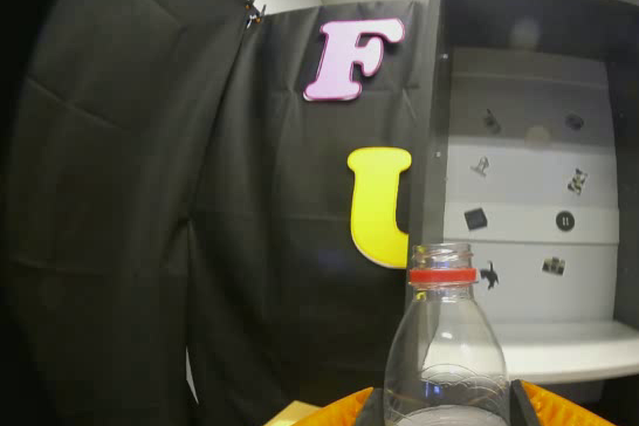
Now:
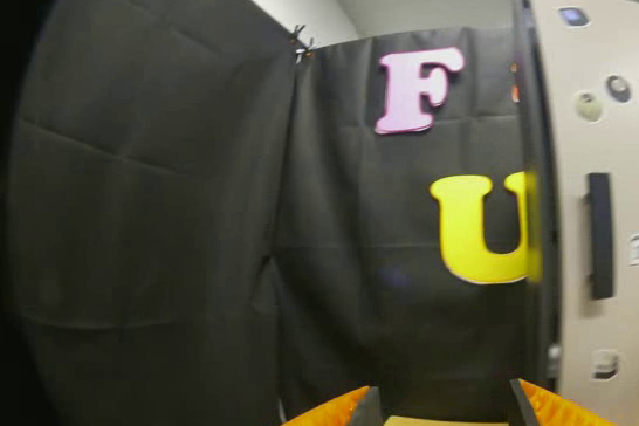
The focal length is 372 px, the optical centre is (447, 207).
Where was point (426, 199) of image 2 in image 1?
[342, 170]
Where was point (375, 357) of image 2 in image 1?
[274, 331]
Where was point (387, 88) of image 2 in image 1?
[322, 55]
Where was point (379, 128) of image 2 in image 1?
[307, 94]
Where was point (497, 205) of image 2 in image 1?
[412, 181]
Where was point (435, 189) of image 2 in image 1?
[353, 160]
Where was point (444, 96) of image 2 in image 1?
[377, 66]
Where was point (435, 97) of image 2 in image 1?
[368, 67]
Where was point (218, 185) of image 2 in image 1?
[140, 141]
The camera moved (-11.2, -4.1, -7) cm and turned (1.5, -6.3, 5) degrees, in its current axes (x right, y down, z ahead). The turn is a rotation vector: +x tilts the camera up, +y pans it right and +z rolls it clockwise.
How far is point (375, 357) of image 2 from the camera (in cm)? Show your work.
In image 1: (274, 331)
Lens distortion: too large to triangulate
Depth by eye: about 92.1 cm
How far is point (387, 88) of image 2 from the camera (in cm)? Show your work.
In image 1: (322, 55)
Lens distortion: too large to triangulate
Depth by eye: about 111.7 cm
